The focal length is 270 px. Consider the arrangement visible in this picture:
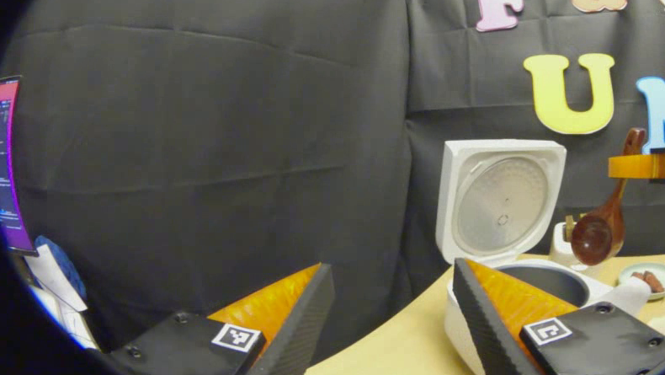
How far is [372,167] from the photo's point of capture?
3.347ft

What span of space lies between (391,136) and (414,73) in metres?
0.377

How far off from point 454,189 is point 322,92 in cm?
60.7

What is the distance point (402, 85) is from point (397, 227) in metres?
0.725

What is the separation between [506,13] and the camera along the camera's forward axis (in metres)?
0.708

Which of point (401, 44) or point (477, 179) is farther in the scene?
point (401, 44)

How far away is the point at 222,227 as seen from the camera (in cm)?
68.1

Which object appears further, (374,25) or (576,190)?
(374,25)

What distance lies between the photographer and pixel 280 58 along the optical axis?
2.308ft

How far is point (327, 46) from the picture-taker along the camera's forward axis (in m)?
0.807

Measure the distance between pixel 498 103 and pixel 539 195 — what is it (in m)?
0.597

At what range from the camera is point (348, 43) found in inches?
34.04

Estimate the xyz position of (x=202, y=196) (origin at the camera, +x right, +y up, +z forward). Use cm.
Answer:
(-33.5, -3.8, 63.6)

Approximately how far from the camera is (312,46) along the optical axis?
2.520 ft

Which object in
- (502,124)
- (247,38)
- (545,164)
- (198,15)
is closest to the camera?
(545,164)

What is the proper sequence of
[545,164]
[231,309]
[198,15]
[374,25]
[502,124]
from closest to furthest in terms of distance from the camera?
[231,309] < [545,164] < [198,15] < [502,124] < [374,25]

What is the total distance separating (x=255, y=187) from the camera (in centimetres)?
73.1

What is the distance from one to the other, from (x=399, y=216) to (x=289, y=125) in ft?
2.198

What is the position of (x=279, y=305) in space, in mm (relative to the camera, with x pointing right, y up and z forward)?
(-26, -61, 111)

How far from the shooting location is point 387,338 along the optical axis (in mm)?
462

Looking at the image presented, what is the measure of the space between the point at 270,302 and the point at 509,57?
1.120 meters

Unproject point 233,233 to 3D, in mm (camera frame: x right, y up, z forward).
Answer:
(-275, -150, 702)

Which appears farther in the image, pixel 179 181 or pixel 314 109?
pixel 314 109
